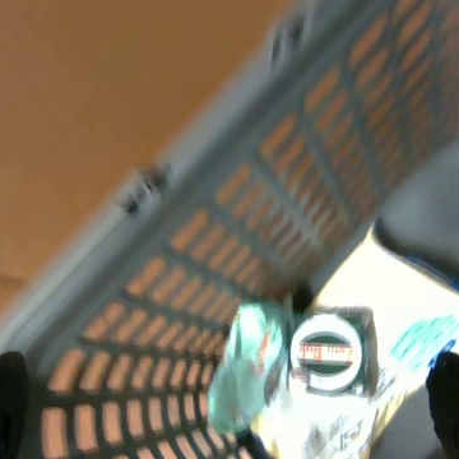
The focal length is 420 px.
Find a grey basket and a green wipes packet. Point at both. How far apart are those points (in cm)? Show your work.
Grey basket: pixel (413, 75), depth ≈ 27.1 cm
Green wipes packet: pixel (251, 371), depth ≈ 35.5 cm
Difference in the image plane ≈ 24.5 cm
Depth difference = 35.5 − 27.1 = 8.4 cm
Distance = √(difference in the image plane² + depth difference²) = √(24.5² + 8.4²) = 25.9 cm
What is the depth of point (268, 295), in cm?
35.5
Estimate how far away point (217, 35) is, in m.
0.400
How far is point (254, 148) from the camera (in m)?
0.219
